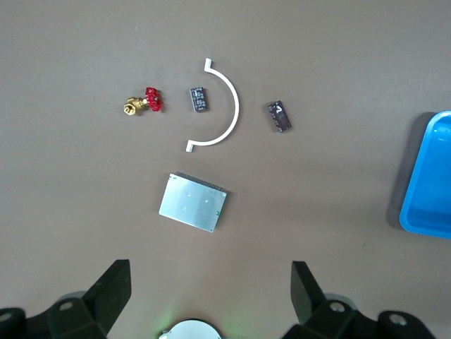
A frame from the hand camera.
How far past the fingertips, in the pointing direction, is the silver box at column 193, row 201? Give it in centimetres.
=> 43.7 cm
The gripper needs to line up with the silver box; what side-to-side move does that take? Give it in centimetres.
=> left: 6.6 cm
